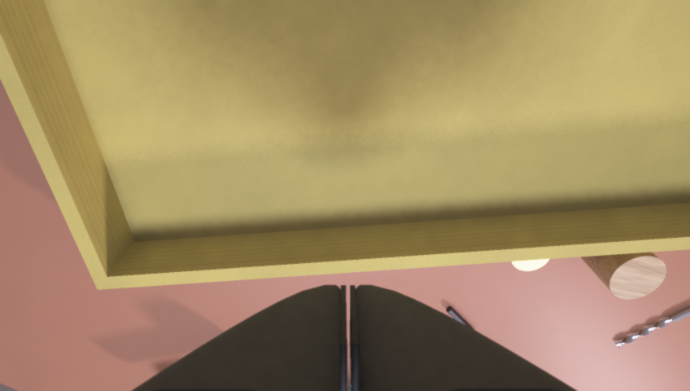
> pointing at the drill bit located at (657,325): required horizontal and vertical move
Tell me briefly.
I'd say 0.169 meters right and 0.059 meters down.
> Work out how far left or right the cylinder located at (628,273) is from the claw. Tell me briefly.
Maybe 0.122 meters right.
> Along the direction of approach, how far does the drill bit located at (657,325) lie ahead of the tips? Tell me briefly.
Approx. 0.099 meters.
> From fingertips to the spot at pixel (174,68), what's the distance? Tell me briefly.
Close to 0.111 meters.
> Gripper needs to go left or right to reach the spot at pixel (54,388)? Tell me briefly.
The answer is left.
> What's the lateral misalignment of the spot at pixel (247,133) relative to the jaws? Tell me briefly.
0.040 meters left, roughly.
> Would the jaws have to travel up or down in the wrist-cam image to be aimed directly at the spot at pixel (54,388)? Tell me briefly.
Head down to aim at the spot at pixel (54,388).
